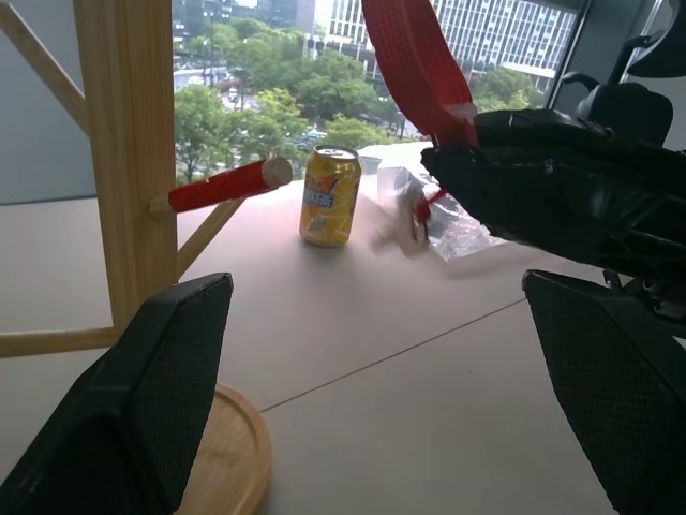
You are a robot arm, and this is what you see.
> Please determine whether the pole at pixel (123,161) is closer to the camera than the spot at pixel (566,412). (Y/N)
N.
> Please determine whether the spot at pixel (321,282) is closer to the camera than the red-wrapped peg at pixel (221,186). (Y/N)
N.
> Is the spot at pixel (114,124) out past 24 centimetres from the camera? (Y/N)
N.
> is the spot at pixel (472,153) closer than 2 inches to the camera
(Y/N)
N.
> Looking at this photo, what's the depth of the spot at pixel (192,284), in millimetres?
I'd say 88 millimetres.
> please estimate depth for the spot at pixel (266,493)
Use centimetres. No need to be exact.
23 centimetres.
